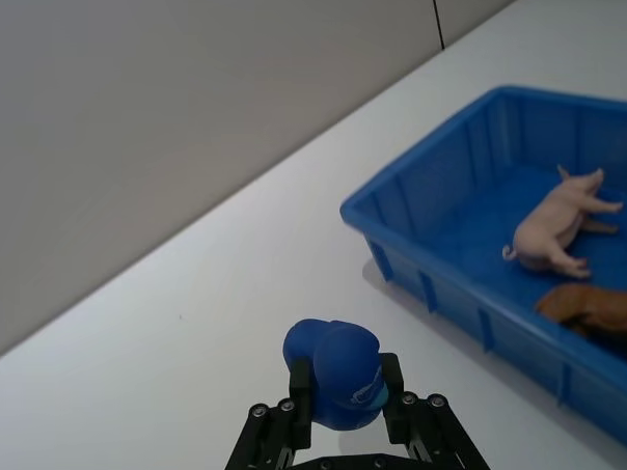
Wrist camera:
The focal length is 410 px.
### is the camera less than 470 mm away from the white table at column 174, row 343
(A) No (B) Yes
(B) Yes

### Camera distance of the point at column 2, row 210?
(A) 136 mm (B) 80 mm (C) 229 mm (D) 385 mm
(D) 385 mm

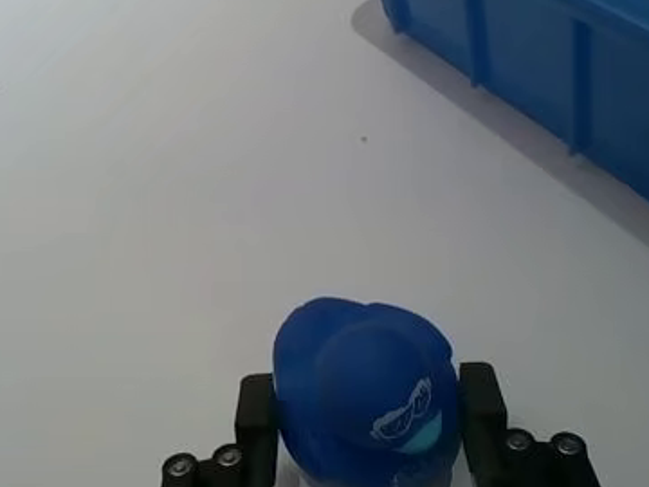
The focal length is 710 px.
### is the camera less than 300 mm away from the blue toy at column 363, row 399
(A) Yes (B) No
(A) Yes

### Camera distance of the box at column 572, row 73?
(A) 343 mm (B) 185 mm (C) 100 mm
(B) 185 mm

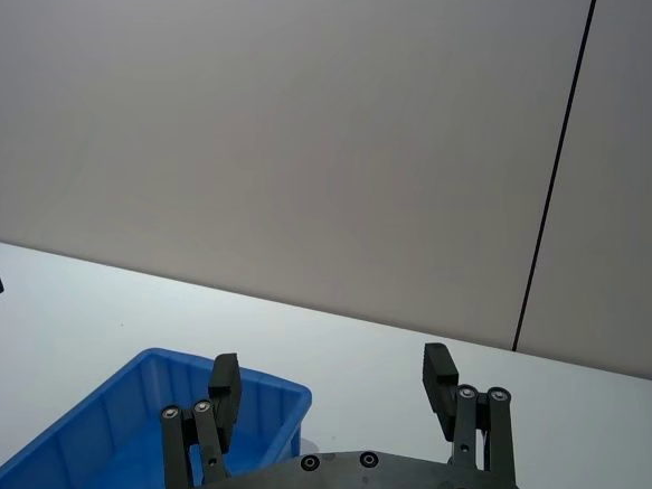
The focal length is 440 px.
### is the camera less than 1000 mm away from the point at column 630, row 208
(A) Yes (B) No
(A) Yes

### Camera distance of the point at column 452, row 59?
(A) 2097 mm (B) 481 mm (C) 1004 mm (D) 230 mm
(B) 481 mm

